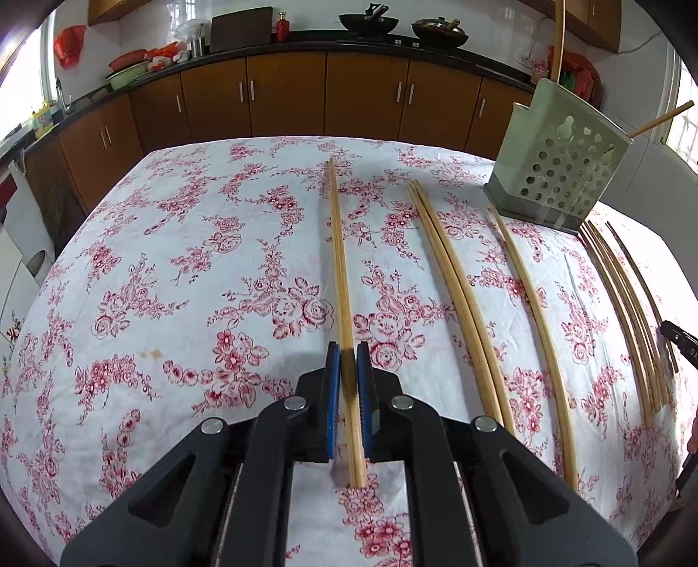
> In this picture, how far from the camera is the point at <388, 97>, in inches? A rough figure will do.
41 in.
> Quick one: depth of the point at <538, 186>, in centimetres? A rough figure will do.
20 cm.
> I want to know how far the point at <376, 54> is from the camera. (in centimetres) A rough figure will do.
88 cm.
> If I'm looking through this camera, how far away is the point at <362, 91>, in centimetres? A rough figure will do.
103 cm.
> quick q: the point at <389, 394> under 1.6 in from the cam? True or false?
False.
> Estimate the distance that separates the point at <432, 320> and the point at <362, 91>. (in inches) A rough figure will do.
50 in.
